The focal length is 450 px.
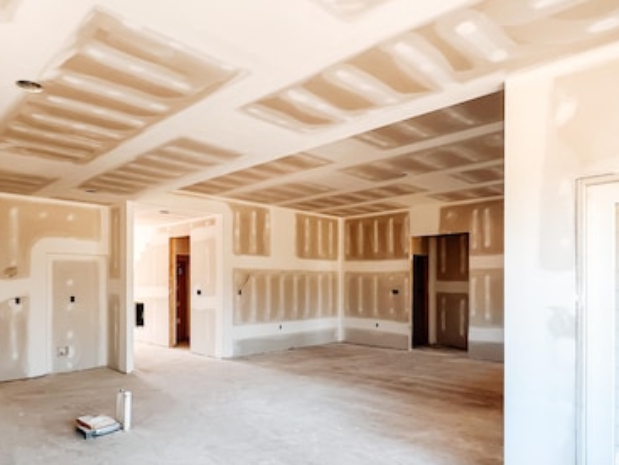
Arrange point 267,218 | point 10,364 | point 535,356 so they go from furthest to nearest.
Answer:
point 267,218 → point 10,364 → point 535,356

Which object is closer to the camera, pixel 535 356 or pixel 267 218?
pixel 535 356

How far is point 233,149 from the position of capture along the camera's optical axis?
455 centimetres

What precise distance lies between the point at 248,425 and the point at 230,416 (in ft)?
1.12

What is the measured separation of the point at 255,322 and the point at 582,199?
263 inches

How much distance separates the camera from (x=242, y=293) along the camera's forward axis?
328 inches

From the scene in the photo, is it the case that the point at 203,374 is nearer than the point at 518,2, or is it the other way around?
the point at 518,2

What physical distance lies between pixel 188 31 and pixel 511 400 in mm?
2802

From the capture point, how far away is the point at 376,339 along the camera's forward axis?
9.55 m

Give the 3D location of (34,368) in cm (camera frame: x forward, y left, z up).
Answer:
(620, 410, -203)

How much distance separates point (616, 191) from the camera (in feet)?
8.58

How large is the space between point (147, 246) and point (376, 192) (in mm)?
5215

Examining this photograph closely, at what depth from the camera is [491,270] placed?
847cm

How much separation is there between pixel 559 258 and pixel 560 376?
677mm

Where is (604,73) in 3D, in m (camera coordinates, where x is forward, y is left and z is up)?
(2.66, -1.56, 0.83)

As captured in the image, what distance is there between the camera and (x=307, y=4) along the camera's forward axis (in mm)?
2249

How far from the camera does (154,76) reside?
9.47 ft

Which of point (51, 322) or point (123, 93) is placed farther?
point (51, 322)

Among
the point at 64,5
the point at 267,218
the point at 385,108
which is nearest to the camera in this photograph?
the point at 64,5

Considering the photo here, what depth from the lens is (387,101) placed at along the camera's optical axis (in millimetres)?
3445

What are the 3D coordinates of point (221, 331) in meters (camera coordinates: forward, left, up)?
(7.90, 1.61, -1.81)

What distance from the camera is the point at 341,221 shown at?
34.5 feet

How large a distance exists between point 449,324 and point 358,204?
354 cm
